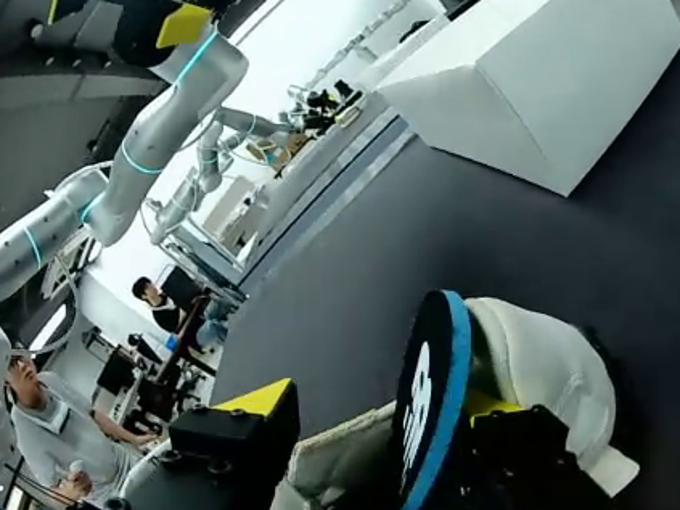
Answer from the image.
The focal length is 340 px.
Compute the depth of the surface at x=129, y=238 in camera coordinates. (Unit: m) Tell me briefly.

About 4.66 m from the camera.

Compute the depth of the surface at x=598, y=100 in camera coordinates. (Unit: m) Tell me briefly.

About 0.20 m from the camera.

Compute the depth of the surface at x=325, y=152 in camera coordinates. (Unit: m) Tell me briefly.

About 1.62 m from the camera.

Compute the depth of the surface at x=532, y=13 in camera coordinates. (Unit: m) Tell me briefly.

About 0.17 m from the camera.

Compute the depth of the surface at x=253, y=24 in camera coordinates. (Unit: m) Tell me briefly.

About 3.63 m from the camera.

